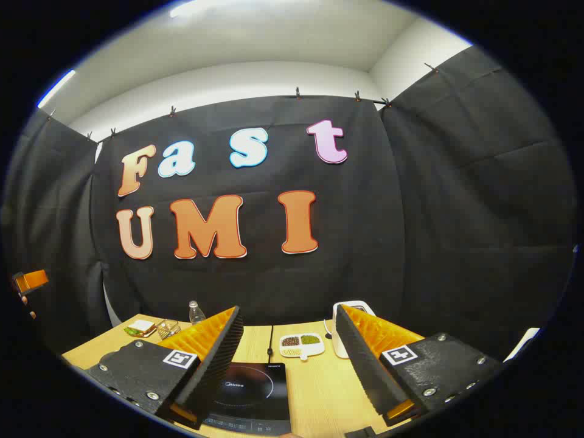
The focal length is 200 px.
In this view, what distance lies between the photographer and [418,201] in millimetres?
862

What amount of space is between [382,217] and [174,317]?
1.30 meters

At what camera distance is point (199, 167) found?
89.5 cm

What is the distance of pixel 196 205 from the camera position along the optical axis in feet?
2.86

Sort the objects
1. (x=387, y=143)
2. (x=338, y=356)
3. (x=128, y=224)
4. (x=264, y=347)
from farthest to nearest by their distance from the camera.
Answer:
(x=387, y=143), (x=128, y=224), (x=264, y=347), (x=338, y=356)

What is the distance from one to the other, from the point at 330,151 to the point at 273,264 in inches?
27.92

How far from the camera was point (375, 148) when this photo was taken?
980 millimetres

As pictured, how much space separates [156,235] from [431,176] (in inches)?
57.16

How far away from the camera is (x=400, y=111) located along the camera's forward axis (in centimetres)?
89.8

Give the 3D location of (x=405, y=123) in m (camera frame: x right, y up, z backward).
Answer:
(0.683, 0.652, -0.881)

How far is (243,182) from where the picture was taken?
0.91 meters

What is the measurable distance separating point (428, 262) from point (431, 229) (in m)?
0.19

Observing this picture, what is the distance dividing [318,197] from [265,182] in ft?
0.88

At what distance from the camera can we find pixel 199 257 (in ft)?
2.80

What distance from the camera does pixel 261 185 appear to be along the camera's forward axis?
912 millimetres

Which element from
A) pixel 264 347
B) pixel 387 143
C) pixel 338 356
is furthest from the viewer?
pixel 387 143

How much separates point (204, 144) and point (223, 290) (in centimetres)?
87.6

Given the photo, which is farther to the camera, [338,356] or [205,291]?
[205,291]

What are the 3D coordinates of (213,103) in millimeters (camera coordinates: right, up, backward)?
(-521, 896, -1013)

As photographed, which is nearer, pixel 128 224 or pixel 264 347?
pixel 264 347

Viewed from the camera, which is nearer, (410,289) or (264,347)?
(264,347)

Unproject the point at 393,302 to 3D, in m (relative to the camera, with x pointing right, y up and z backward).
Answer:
(0.585, -0.533, -0.900)

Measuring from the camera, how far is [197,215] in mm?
867
